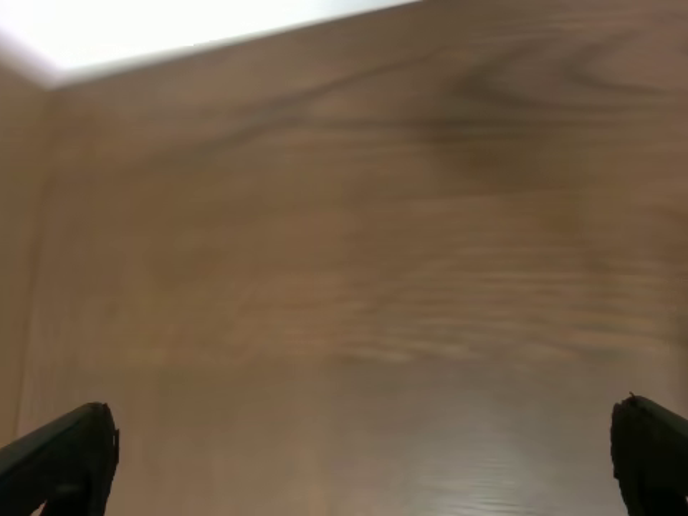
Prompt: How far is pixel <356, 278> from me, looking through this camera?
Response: 17.2 inches

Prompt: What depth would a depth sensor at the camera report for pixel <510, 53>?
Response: 16.7 inches

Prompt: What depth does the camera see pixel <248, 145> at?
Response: 19.9 inches

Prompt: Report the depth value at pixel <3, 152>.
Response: 22.1 inches

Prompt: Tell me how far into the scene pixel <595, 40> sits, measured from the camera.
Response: 15.7 inches

